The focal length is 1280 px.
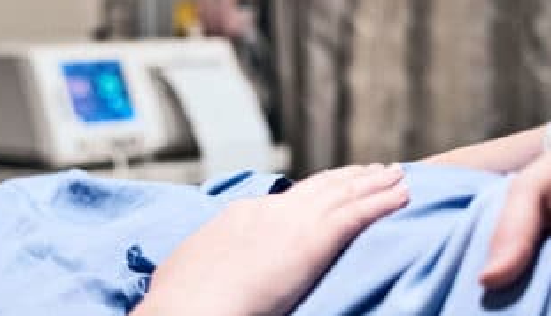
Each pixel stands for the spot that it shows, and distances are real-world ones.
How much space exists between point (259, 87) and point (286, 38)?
0.13m

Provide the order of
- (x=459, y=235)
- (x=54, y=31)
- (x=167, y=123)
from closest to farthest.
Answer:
(x=459, y=235) → (x=167, y=123) → (x=54, y=31)

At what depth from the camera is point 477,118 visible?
2.45m

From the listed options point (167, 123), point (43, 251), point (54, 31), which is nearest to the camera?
point (43, 251)

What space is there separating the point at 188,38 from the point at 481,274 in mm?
1835

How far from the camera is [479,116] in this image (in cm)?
244

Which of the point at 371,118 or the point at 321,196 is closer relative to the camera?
the point at 321,196

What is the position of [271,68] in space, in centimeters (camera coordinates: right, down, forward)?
(-1, -19, 271)

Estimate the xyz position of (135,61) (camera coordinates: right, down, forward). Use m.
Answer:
(-0.24, -0.16, 2.18)

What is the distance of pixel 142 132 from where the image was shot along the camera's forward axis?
6.95 ft

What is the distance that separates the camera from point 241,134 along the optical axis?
86.8 inches

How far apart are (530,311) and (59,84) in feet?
4.47

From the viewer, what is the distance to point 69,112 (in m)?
2.02

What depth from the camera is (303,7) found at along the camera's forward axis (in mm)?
2644

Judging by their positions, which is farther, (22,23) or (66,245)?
(22,23)

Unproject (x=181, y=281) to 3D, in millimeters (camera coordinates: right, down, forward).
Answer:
(-62, 82, 844)

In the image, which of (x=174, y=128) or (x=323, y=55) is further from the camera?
(x=323, y=55)

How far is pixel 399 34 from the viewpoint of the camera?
2.54 meters

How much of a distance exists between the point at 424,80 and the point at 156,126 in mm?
632

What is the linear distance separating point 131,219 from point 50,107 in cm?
95

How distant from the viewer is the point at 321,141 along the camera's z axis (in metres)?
2.60

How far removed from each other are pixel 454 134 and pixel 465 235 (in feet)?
5.40

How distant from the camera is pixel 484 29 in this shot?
7.97 feet
